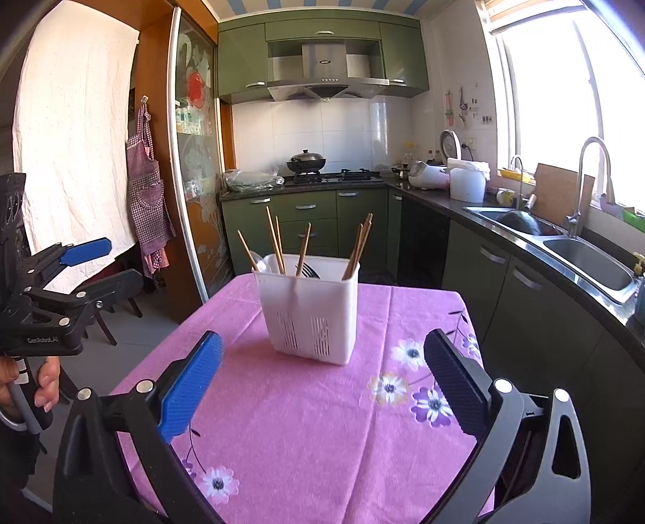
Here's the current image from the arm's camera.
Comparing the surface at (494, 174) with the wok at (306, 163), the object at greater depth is the wok at (306, 163).
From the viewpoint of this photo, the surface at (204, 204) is 1.51m away.
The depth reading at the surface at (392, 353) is 0.38m.
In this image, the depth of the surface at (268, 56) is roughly 1.43m.
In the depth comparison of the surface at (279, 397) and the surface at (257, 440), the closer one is the surface at (257, 440).
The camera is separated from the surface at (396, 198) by 1.59m.
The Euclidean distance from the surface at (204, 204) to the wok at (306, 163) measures 0.83m.
